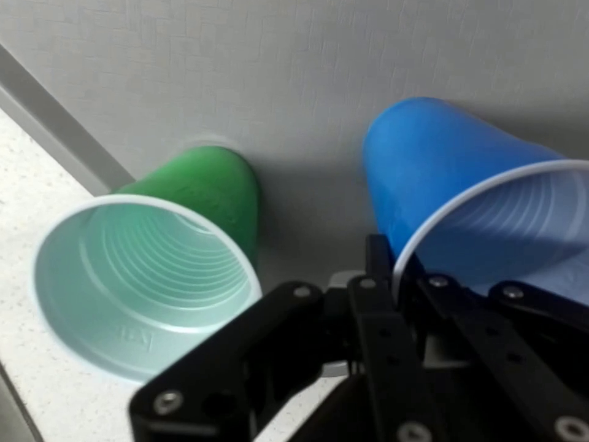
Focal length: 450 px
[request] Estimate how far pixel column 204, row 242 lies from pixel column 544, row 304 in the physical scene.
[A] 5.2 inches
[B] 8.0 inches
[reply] [B] 8.0 inches
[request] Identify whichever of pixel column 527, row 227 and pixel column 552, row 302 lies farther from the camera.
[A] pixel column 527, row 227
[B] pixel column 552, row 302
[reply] [A] pixel column 527, row 227
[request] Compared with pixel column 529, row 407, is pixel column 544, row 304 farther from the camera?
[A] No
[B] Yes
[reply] [B] Yes
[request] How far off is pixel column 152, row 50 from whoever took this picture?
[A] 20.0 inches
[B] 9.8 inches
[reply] [B] 9.8 inches
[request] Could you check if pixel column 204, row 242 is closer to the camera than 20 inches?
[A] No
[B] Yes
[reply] [B] Yes
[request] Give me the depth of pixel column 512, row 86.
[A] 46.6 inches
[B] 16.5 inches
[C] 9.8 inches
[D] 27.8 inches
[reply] [C] 9.8 inches
